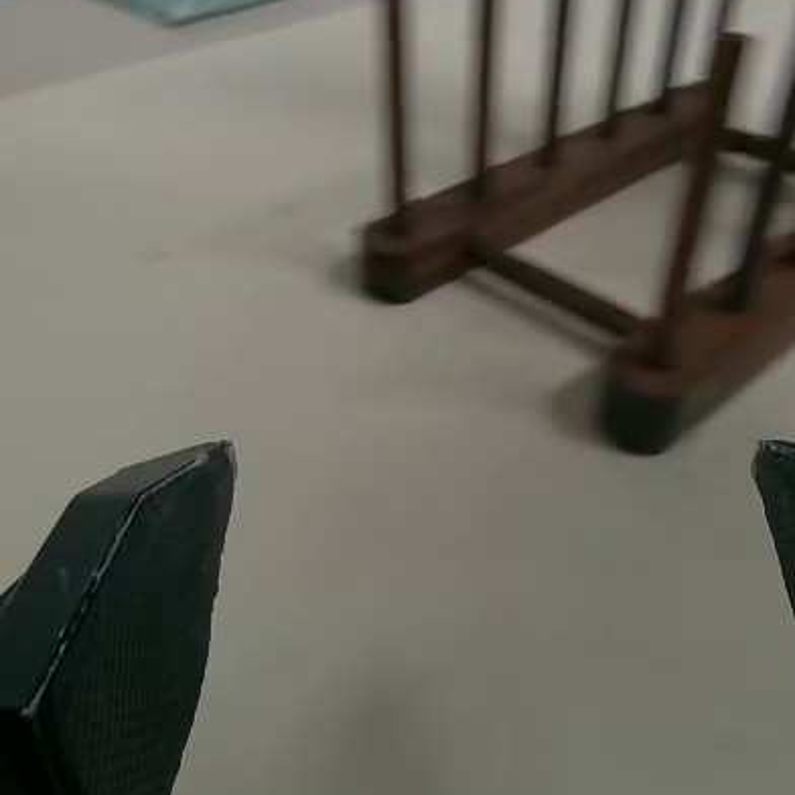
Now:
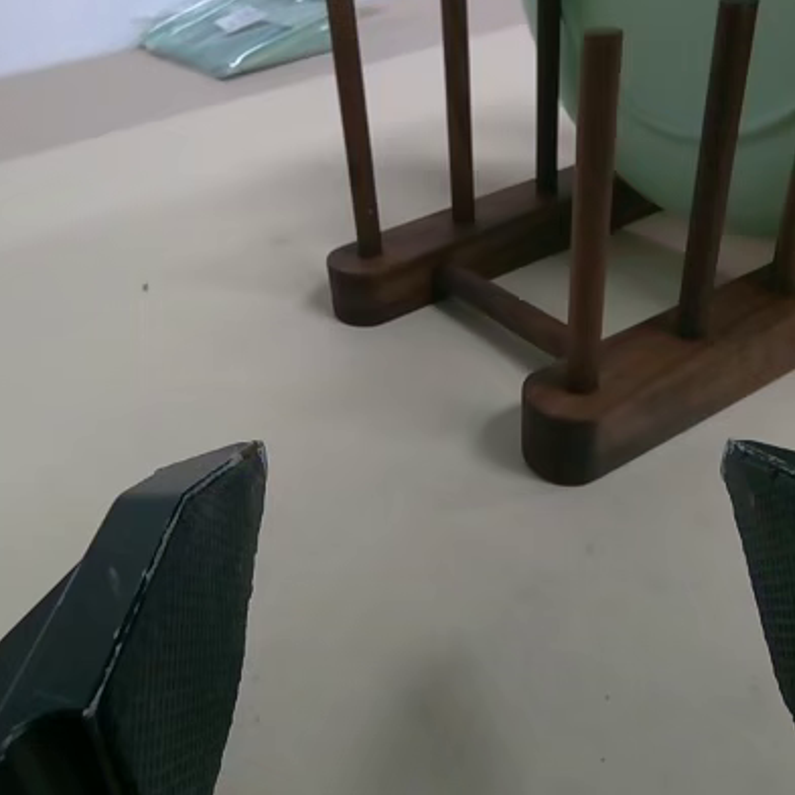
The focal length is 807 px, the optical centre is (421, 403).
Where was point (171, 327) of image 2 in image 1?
[195, 301]
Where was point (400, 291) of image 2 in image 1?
[433, 265]
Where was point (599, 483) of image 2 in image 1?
[673, 456]
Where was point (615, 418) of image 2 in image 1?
[694, 391]
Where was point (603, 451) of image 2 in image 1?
[684, 421]
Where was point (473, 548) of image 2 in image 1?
[572, 524]
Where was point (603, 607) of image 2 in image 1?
[709, 577]
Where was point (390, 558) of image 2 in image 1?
[495, 538]
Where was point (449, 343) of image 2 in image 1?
[488, 316]
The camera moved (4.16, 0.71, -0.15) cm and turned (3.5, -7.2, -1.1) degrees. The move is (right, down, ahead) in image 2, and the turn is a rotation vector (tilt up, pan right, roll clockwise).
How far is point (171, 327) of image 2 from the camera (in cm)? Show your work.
In image 1: (195, 301)
Lens distortion: small
With the camera's turn undone = (195, 301) rotated by (-3.5, 7.2, 1.1) degrees = (304, 350)
Shift in x = 304 − 171 = 133 px
Pixels from centre = 304 − 421 = -117 px
Depth = (focal length × move right − pixels from centre × move ahead) ÷ shift = (807 × 4.16 − (-117) × (-0.15)) ÷ 133 = (3357.12 − 17.55) ÷ 133 = 3339.57 ÷ 133 = 25.1 cm
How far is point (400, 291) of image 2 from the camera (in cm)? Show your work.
In image 1: (433, 265)
Lens distortion: small
With the camera's turn undone = (433, 265) rotated by (-3.5, 7.2, 1.1) degrees = (537, 315)
Shift in x = 537 − 400 = 137 px
Pixels from centre = 537 − 421 = 116 px
Depth = (focal length × move right − pixels from centre × move ahead) ÷ shift = (807 × 4.16 − 116 × (-0.15)) ÷ 137 = (3357.12 − (-17.4)) ÷ 137 = 3374.52 ÷ 137 = 24.6 cm
